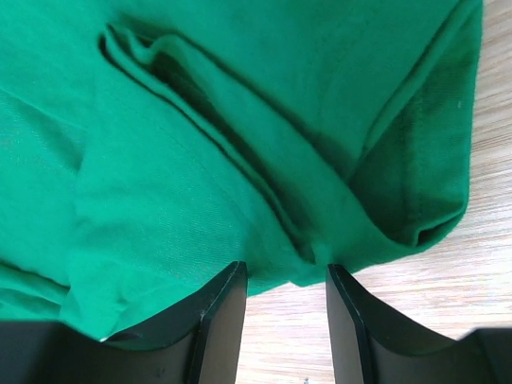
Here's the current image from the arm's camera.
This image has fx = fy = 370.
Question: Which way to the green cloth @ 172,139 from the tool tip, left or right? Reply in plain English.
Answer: Compared with the jaws, the green cloth @ 172,139 is off to the left.

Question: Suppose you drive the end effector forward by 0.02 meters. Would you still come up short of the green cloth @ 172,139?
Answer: Yes

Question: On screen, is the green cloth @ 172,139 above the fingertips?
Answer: Yes.

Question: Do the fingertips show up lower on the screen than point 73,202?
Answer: Yes.

